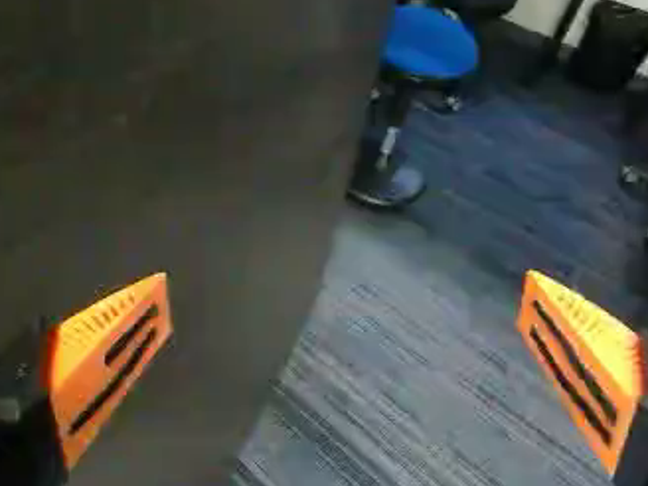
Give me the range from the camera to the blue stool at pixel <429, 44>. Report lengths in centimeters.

125.8 cm

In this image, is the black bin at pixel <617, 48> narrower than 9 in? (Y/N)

N

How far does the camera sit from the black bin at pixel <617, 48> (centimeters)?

240.1 cm

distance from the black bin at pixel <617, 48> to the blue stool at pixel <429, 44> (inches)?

66.1 in

